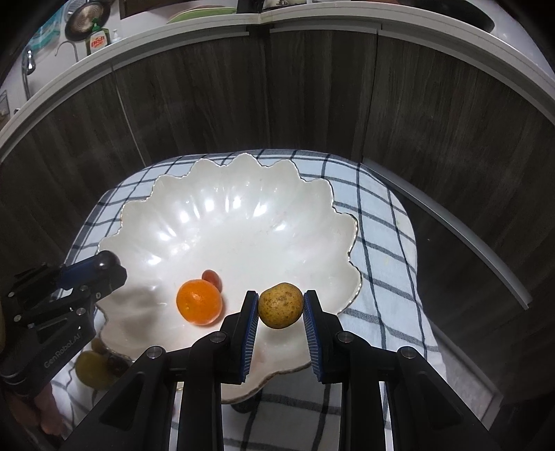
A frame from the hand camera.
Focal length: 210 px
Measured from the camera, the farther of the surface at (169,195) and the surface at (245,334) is the surface at (169,195).
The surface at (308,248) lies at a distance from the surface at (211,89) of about 55 cm.
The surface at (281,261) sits 24 cm from the camera.
